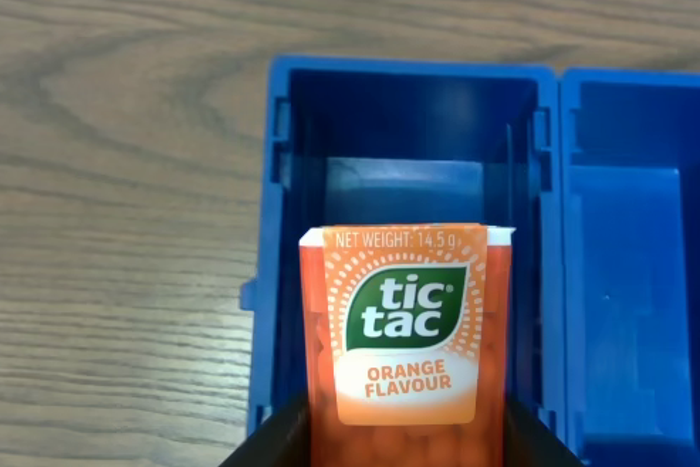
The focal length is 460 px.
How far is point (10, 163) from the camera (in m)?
0.237
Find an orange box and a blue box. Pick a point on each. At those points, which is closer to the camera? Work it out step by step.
Orange box: at (405, 283), depth ~ 7.3 cm
Blue box: at (670, 182), depth ~ 23.4 cm
Depths: 7.3 < 23.4
Closer to the camera: orange box
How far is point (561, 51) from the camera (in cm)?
25.0
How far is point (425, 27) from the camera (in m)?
0.251
